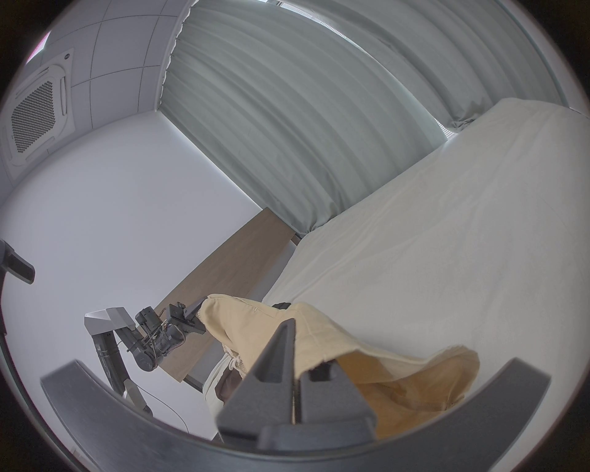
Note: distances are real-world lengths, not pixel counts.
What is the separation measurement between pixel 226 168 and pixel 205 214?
20.28 inches

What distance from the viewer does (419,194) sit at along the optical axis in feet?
1.80

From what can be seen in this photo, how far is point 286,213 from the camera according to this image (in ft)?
4.97

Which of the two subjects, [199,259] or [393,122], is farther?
[199,259]

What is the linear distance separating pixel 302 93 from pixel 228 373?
5.107ft

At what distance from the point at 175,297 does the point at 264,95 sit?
1.50m

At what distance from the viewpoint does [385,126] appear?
2.526 ft

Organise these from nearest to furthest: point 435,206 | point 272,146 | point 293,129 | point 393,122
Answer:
1. point 435,206
2. point 393,122
3. point 293,129
4. point 272,146

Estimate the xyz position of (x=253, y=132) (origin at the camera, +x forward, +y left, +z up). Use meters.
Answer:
(1.150, 0.339, 0.856)

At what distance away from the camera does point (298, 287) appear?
2.583 ft

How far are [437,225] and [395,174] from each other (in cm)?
72.5

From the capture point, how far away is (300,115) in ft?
3.06

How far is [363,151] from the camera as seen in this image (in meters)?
0.93

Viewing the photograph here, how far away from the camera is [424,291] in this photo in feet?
0.90

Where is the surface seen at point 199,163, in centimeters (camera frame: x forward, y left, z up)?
(141.9, 99.3, 75.6)

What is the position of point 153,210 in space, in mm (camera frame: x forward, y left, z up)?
(1012, 1140, 212)

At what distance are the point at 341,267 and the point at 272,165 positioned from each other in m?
1.03

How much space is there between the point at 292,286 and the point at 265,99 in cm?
130.0

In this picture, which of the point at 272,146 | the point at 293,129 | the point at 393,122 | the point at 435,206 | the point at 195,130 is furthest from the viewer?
the point at 195,130

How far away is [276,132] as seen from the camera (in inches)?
42.18

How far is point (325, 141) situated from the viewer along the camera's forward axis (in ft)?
3.25

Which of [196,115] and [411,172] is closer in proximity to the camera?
[411,172]

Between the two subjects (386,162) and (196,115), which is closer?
(386,162)
